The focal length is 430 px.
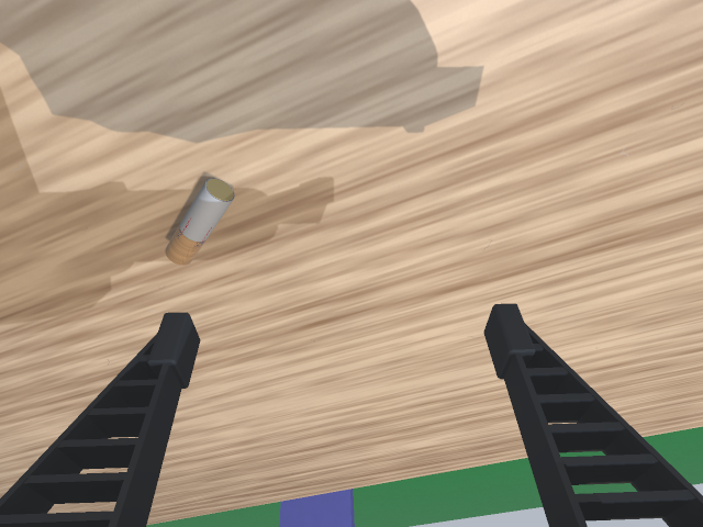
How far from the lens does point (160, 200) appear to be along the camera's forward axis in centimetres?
20.7

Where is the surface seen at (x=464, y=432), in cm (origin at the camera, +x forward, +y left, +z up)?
(42.2, -11.0, -16.4)

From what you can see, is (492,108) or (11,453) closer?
(492,108)

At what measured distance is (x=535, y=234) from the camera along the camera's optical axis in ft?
0.765

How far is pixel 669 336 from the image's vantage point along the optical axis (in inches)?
12.29

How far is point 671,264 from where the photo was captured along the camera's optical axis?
25.5 centimetres

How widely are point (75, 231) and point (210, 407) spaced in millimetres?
201

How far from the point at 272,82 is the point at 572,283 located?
0.209 metres

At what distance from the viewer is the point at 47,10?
147 millimetres

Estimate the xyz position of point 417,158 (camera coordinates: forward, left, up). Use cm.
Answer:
(19.6, -3.0, 4.7)

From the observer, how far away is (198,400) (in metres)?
0.353

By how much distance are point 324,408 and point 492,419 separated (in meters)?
0.159

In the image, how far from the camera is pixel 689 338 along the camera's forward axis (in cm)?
31.5

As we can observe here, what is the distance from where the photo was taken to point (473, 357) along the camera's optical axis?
0.322m

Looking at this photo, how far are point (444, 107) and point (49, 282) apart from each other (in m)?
0.232

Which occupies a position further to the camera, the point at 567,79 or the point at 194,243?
the point at 194,243

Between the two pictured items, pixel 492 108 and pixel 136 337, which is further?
pixel 136 337
